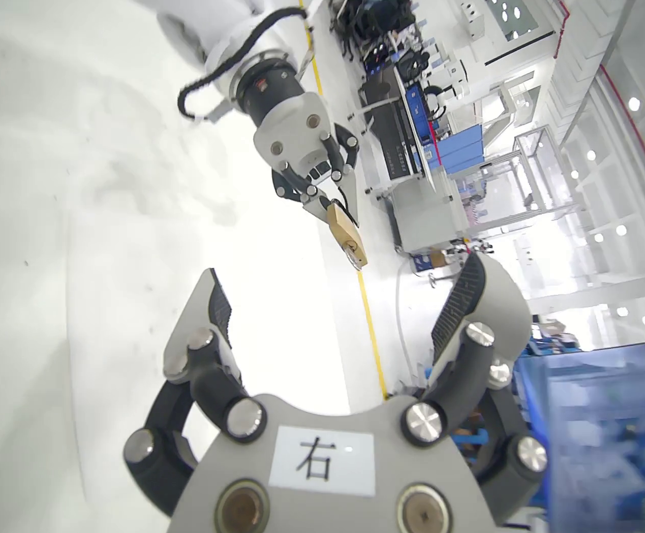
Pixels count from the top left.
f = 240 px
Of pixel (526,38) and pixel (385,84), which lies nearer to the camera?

Pixel (385,84).

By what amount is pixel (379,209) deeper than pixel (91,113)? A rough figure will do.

Roughly 286 centimetres.

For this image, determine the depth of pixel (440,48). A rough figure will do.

Roughly 342 centimetres.

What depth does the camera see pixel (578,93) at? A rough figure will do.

Roughly 392 centimetres.

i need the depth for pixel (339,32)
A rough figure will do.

Roughly 368 centimetres.

